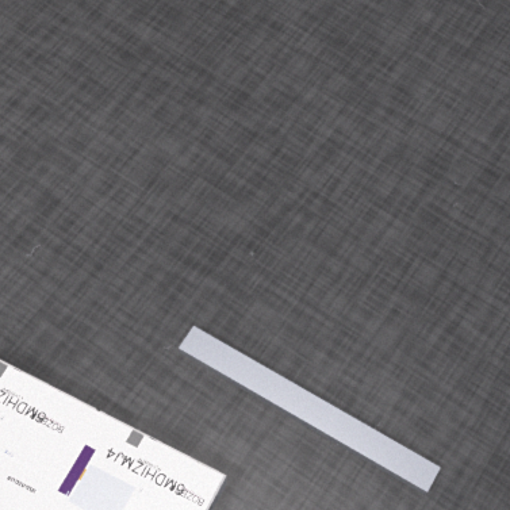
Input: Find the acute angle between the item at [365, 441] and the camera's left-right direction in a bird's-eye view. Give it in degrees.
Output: 31
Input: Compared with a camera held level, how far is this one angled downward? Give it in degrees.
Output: 65
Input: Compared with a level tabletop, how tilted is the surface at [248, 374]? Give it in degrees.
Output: 0
